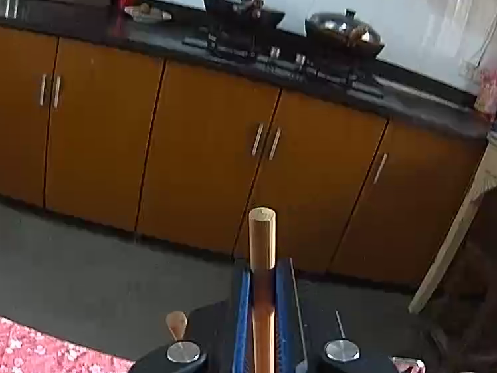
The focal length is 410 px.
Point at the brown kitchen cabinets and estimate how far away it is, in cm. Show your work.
Position in the image: (200, 163)
Endpoints: (149, 145), (256, 172)
Size in pixels = sqrt((256 - 149)**2 + (172 - 145)**2) = 110 px
True size ~ 37.4 cm
Depth = focal length * true size / size in pixels = 410 * 37.4 / 110 = 139.4 cm
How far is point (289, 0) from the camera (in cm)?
169.2
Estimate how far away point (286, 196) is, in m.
1.44
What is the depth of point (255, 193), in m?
1.43
